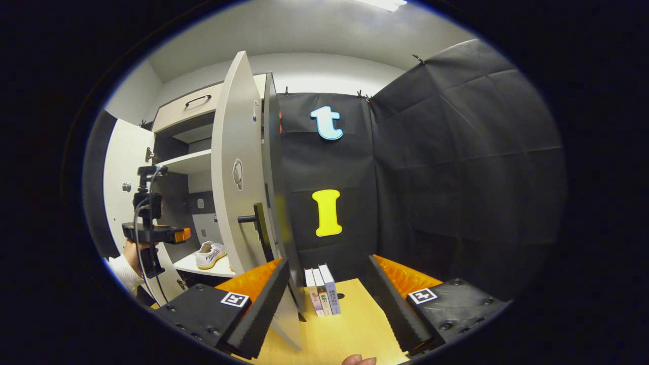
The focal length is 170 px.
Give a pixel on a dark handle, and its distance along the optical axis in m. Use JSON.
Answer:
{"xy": [251, 219], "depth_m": 0.198}

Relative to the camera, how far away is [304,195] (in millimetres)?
972

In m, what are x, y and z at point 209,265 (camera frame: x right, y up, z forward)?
(-0.424, -0.327, 0.419)

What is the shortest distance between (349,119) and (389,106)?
0.317 m

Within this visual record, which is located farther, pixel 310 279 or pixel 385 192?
pixel 385 192

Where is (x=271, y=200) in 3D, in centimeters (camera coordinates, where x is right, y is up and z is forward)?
(-14.3, -4.2, 41.3)

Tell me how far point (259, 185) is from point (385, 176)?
2.804 ft

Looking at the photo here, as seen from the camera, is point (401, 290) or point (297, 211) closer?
point (401, 290)

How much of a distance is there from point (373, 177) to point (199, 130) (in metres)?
1.064

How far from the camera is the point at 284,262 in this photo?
0.136 metres

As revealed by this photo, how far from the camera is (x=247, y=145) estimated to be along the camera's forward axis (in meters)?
0.284

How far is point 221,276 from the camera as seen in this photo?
1.256ft

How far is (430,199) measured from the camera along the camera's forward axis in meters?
0.672

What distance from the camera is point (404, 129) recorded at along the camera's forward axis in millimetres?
807

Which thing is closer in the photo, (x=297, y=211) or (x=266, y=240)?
(x=266, y=240)

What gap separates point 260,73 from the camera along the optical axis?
0.431 m

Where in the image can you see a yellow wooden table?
[345, 334]

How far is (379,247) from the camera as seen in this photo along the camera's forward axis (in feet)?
3.484

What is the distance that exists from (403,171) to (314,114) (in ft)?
2.311
